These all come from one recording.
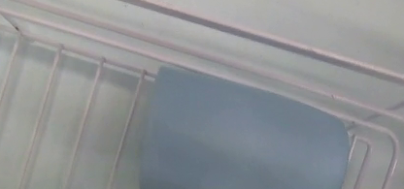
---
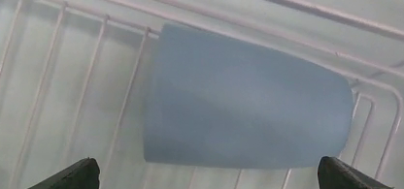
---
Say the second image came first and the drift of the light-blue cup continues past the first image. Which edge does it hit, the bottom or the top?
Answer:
The bottom.
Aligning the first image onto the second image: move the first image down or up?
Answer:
Up.
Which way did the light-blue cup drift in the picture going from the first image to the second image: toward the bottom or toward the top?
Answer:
Toward the top.
